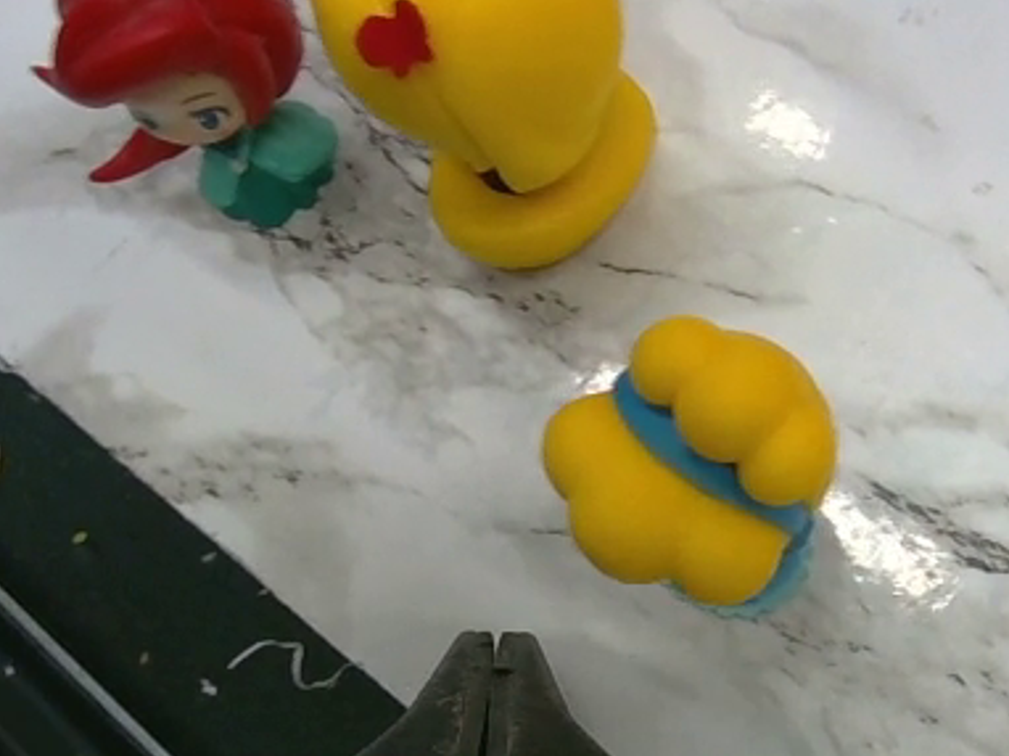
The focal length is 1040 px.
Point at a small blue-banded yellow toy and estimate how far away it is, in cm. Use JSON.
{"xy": [695, 469], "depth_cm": 10.5}
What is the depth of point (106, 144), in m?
0.204
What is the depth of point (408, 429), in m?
0.171
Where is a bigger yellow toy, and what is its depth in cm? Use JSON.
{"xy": [466, 3], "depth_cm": 12.2}
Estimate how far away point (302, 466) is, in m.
0.175
